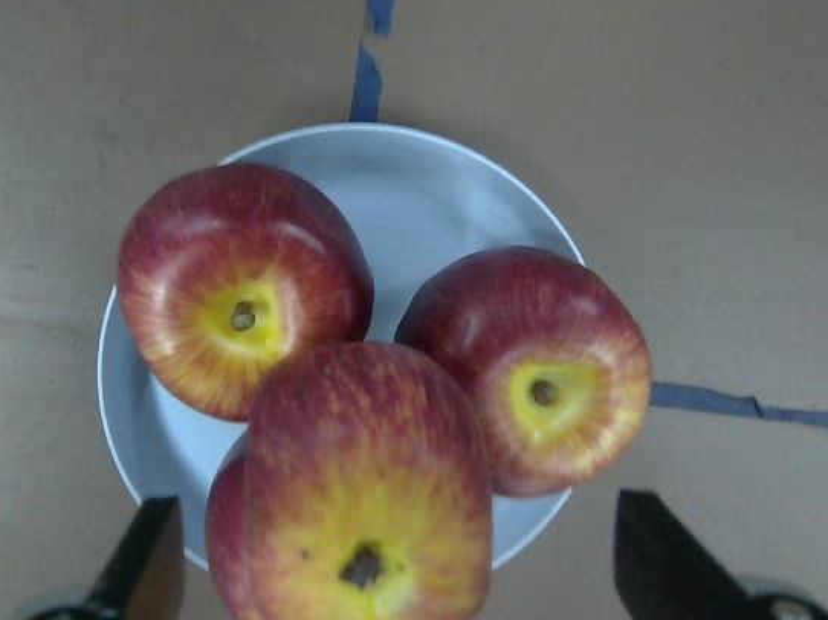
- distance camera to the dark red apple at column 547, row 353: 19.7 cm
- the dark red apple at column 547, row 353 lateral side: right
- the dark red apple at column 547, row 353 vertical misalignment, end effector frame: 2.7 cm up
